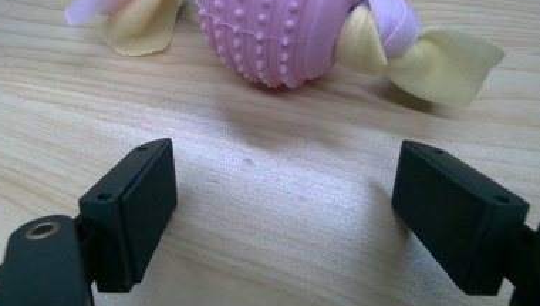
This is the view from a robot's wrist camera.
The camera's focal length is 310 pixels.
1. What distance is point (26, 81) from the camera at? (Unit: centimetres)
The depth of point (26, 81) is 12.3 centimetres.
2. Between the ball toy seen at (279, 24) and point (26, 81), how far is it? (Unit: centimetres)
The ball toy seen at (279, 24) lies at a distance from point (26, 81) of about 11.0 centimetres.
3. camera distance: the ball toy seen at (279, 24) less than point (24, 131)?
Yes.
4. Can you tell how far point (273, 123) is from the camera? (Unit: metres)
The range from the camera to point (273, 123) is 0.116 metres.
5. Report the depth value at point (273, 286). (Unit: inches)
The estimated depth of point (273, 286) from the camera is 3.6 inches.
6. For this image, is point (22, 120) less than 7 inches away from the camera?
Yes.
